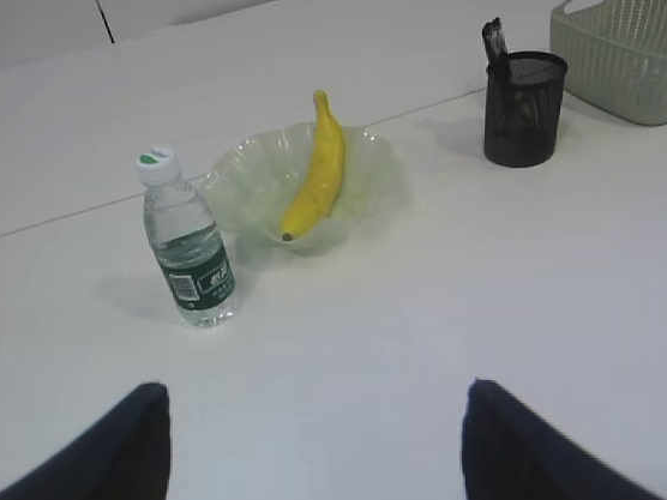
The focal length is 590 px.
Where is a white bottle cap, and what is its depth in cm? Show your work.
Location: (157, 164)
Opposite edges: (138, 175), (176, 157)
Size in the image = √((176 - 138)² + (175 - 157)²) = 42 px
Actual size ≈ 3.2 cm
Distance = focal length × actual size / size in the image = 590 × 3.2 / 42 = 45.0 cm
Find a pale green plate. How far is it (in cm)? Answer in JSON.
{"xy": [253, 182], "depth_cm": 69.4}
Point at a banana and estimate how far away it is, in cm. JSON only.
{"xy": [312, 203], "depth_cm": 62.2}
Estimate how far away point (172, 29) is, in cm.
118.8
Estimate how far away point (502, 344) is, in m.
0.49
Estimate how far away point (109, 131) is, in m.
0.90
